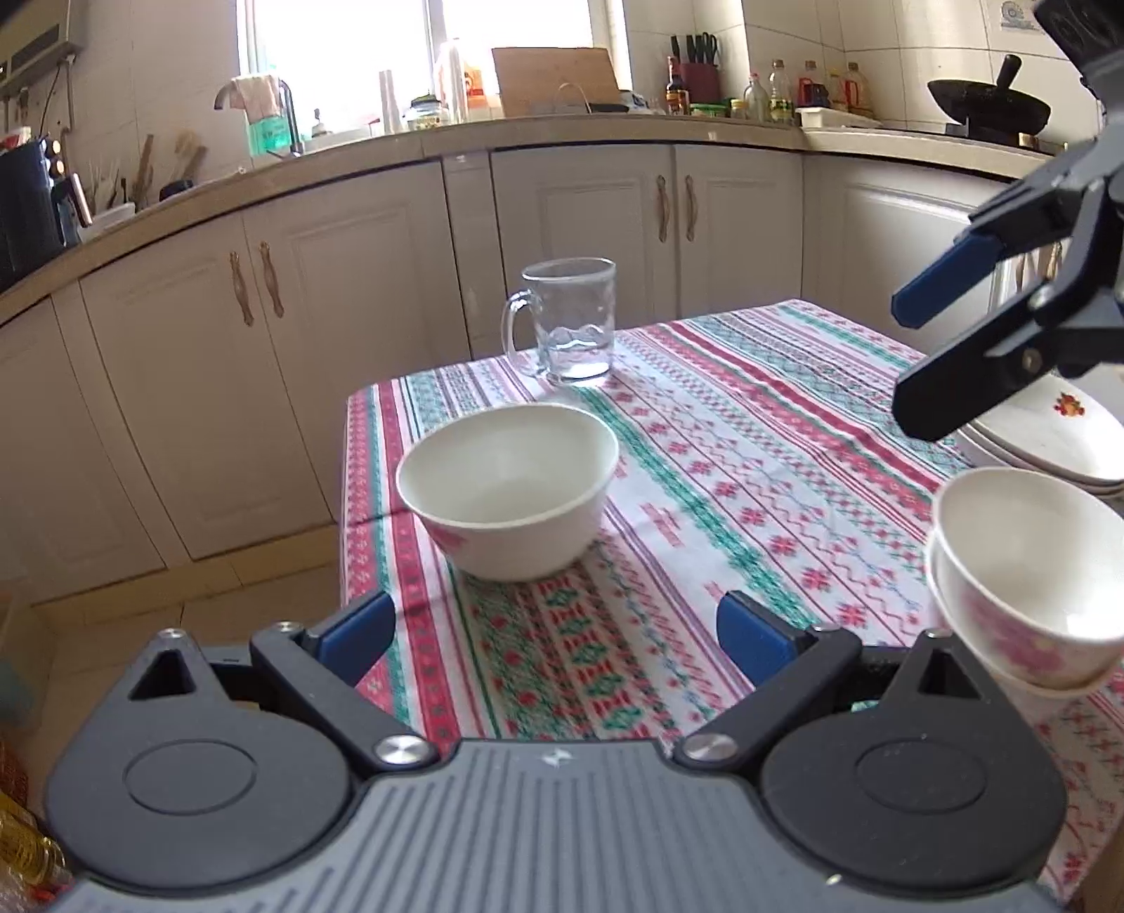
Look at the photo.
[request] Give a pixel on a plain white bowl, and its distance along the optical axis in cm.
[reply] x=510, y=485, 29.9 centimetres
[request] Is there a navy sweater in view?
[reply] no
[request] Tell me how far into the scene the patterned tablecloth at pixel x=703, y=457 sits, measured from the camera.
[reply] The patterned tablecloth at pixel x=703, y=457 is at a depth of 33.5 centimetres.
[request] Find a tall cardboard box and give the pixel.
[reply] I'd need a view that shows the tall cardboard box, and this one doesn't.
